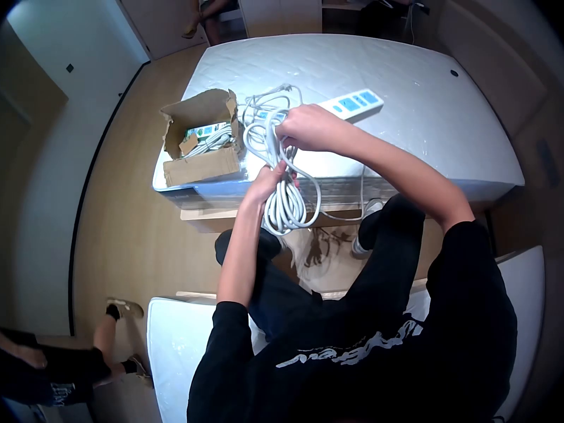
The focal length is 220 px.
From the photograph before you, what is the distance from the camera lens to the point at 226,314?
357mm

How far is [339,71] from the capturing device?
874 millimetres

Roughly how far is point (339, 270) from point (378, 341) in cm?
79.0

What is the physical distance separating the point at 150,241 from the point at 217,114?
830 mm

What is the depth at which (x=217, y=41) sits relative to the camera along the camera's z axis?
1524 mm

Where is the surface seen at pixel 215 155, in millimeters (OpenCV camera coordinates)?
(-208, -175, 638)

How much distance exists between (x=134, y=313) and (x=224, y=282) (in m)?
1.035

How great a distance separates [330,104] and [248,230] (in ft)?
0.906

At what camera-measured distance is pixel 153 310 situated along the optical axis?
0.617 meters

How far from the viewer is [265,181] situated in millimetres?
384

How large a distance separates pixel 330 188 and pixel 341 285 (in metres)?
0.496

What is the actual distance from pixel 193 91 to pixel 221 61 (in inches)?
9.61

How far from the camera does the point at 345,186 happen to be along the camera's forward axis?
792 millimetres

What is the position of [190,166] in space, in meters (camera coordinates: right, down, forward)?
(-0.291, -0.144, 0.638)

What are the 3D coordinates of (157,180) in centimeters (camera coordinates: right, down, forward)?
(-52.0, -13.0, 79.4)

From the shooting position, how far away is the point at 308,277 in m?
1.032

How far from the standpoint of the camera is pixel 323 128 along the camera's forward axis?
282 mm

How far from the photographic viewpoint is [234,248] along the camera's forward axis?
1.294 ft
